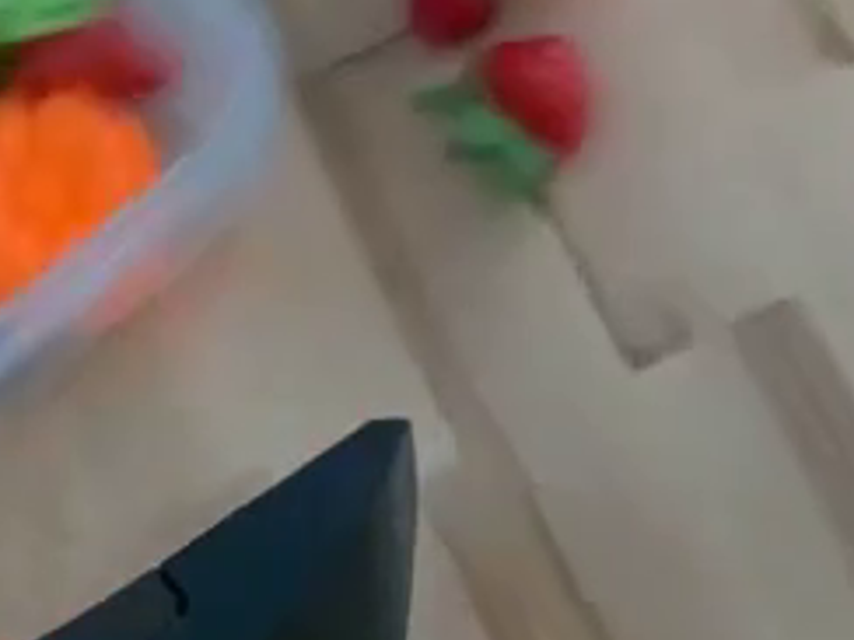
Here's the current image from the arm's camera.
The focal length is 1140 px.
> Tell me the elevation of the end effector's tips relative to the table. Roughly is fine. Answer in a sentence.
I'd estimate 156 millimeters.
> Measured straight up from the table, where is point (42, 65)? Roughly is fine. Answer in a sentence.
It's 36 millimeters up.
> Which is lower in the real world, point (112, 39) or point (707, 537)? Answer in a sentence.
It's point (707, 537).
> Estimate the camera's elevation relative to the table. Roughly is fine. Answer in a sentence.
The camera is at 267 millimeters.
